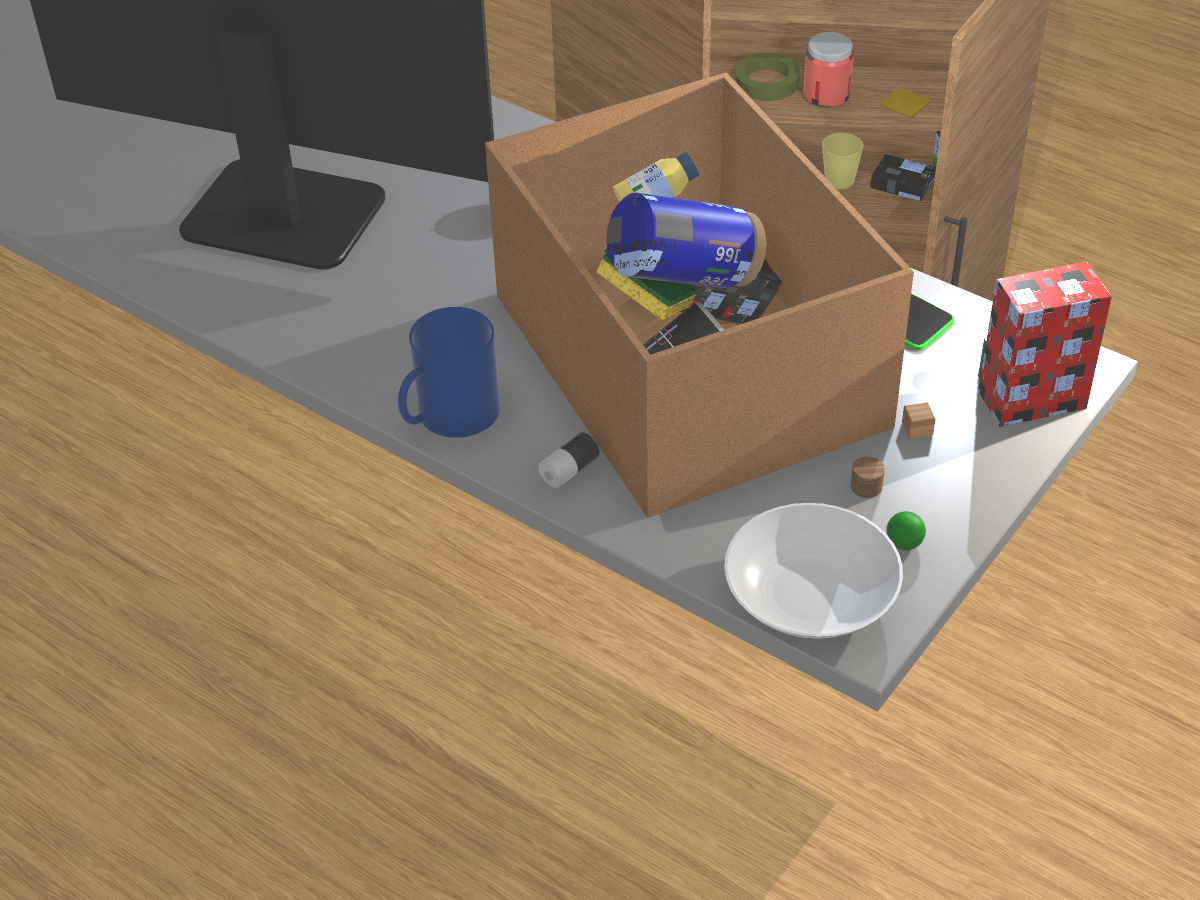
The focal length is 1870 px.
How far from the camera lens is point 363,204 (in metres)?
2.328

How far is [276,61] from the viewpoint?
215.8 cm

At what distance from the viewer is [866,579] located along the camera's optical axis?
1.876 meters

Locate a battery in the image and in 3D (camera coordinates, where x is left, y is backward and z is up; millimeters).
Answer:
(568, 460), at (33, -1975, -11)

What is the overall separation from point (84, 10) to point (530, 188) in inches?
22.74

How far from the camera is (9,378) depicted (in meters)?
3.349

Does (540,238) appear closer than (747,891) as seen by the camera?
Yes

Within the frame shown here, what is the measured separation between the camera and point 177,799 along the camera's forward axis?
2.702m

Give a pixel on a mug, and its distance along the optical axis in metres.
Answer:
[452, 385], 1.991 metres

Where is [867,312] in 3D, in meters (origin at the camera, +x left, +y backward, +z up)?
(-0.271, -1.895, 0.139)

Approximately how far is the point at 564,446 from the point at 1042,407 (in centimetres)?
52.2

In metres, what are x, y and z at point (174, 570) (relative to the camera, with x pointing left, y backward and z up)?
(0.685, -3.015, -0.194)

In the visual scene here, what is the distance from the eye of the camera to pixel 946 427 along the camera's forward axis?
6.694ft

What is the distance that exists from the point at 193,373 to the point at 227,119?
1.166 metres

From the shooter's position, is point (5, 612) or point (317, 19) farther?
point (5, 612)

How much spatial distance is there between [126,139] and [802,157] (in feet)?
3.105

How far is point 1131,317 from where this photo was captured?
339.9 cm

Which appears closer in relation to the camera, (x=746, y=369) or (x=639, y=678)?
(x=746, y=369)

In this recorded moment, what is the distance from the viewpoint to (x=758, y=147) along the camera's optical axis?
83.16 inches
